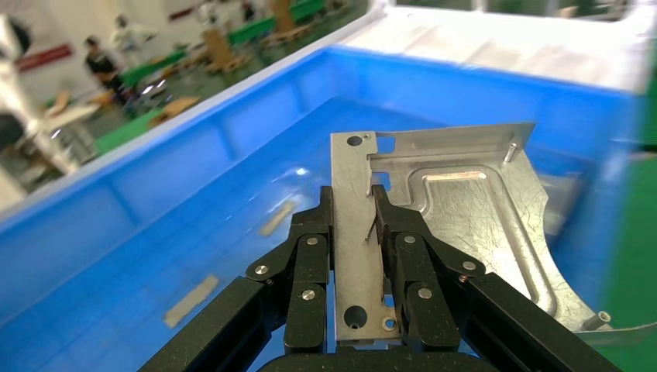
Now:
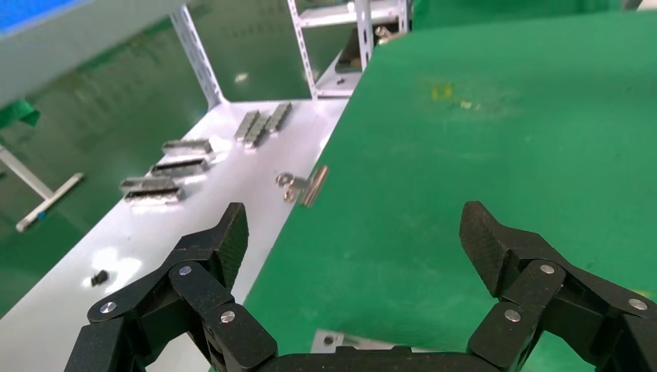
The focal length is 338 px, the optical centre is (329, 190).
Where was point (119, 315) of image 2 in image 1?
on the gripper
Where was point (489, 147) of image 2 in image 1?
out of view
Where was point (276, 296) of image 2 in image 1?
out of view
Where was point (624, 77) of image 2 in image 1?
out of view
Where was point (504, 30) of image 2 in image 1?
out of view
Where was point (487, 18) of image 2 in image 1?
out of view
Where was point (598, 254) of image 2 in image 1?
out of view
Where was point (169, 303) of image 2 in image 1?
on the gripper
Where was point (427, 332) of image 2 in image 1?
out of view
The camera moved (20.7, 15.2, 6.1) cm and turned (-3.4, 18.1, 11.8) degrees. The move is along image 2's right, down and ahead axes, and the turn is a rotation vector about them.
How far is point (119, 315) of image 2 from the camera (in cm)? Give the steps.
Same point in image 1: it moves with the camera, so can't triangulate
Depth by eye ≈ 9.1 cm
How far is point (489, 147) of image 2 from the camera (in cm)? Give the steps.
Same point in image 1: out of view, so can't triangulate
Depth by eye ≈ 44.6 cm
